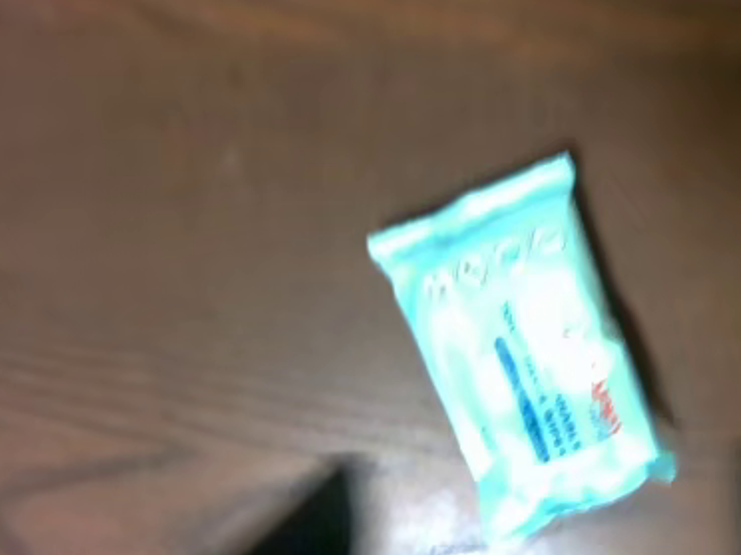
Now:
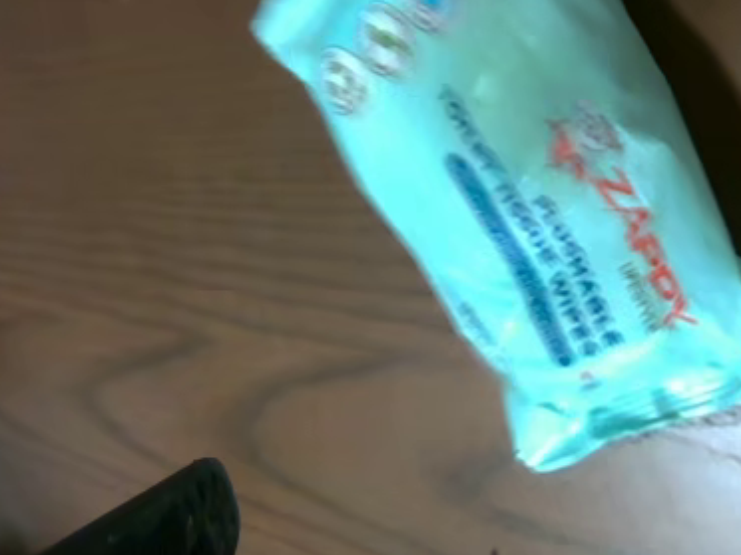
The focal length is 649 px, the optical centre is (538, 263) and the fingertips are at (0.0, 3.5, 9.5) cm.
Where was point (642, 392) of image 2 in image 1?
[576, 487]
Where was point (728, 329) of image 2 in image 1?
[640, 443]
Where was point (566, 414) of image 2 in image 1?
[525, 500]
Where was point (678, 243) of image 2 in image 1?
[619, 398]
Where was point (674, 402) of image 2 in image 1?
[592, 493]
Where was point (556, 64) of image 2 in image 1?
[573, 302]
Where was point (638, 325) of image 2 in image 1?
[593, 438]
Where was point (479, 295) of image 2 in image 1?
[495, 419]
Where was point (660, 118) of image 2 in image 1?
[619, 337]
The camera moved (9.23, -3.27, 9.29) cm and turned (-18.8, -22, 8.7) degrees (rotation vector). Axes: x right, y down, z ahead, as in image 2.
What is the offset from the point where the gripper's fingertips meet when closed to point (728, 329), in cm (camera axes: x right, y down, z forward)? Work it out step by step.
Match in image 1: (640, 443)
Lens distortion: small
Without the rotation = (640, 443) rotated by (18.8, 22, -8.7) degrees = (933, 194)
Shift in x = 933 − 728 = 205 px
Pixels from centre = 933 − 538 = 395 px
Depth = (focal length × move right − pixels from centre × move ahead) ÷ shift = (649 × 9.23 − 395 × 9.29) ÷ 205 = (5990.27 − 3669.55) ÷ 205 = 2320.72 ÷ 205 = 11.3 cm
Right of the camera = (x − centre x) × depth ÷ focal length = (728 − 538) × 11.3 ÷ 649 = 3.3 cm
Down from the camera = (y − centre y) × depth ÷ focal length = (329 − 263) × 11.3 ÷ 649 = 1.1 cm
Offset = (right, down, depth) − fingertips = (3.3, 1.1, 11.3) − (0.0, 3.5, 9.5) = (3.3, -2.4, 1.8) cm
Is that point where the fingertips would close? no
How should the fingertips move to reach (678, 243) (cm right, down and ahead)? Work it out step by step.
Match in image 1: (619, 398)
Lens distortion: small
Without the rotation = (619, 398) rotated by (18.8, 22, -8.7) degrees = (904, 148)
Shift in x = 904 − 678 = 226 px
Pixels from centre = 904 − 538 = 366 px
Depth = (focal length × move right − pixels from centre × move ahead) ÷ shift = (649 × 9.23 − 366 × 9.29) ÷ 226 = (5990.27 − 3400.14) ÷ 226 = 2590.13 ÷ 226 = 11.5 cm
Right of the camera = (x − centre x) × depth ÷ focal length = (678 − 538) × 11.5 ÷ 649 = 2.5 cm
Down from the camera = (y − centre y) × depth ÷ focal length = (243 − 263) × 11.5 ÷ 649 = -0.4 cm
Offset = (right, down, depth) − fingertips = (2.5, -0.4, 11.5) − (0.0, 3.5, 9.5) = (2.5, -3.9, 2.0) cm
Is that point where the fingertips would close? no
